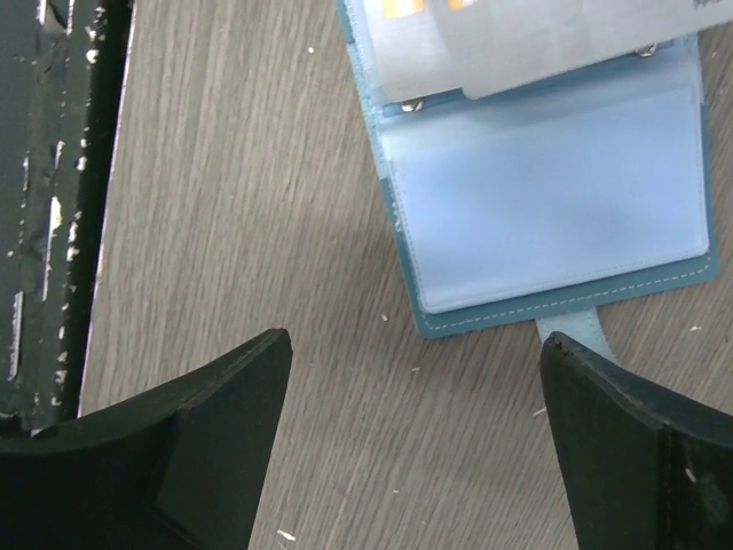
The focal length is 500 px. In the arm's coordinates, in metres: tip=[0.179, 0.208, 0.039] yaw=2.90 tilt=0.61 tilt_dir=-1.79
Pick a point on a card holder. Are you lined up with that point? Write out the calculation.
Card holder: at (543, 178)
Spot straight below the gripper: (413, 315)
Gap right in the image ≈ 0.041 m
Gap up in the image ≈ 0.047 m
Image right, in the arm's axes = (cos(yaw), sin(yaw)) = (cos(2.90), sin(2.90)) = (-0.971, 0.239)
Image up, in the arm's axes = (-sin(yaw), cos(yaw)) = (-0.239, -0.971)
Move = gap right · image right + gap up · image up = 0.041 · (-0.971, 0.239) + 0.047 · (-0.239, -0.971) = (-0.051, -0.036) m
Target = tip + move = (0.179, 0.208) + (-0.051, -0.036) = (0.128, 0.172) m
Length of the move = √((-0.051)² + (-0.036)²) = 0.062 m
Lined up (within 0.02 m)? 0.062 ≥ 0.02, so no
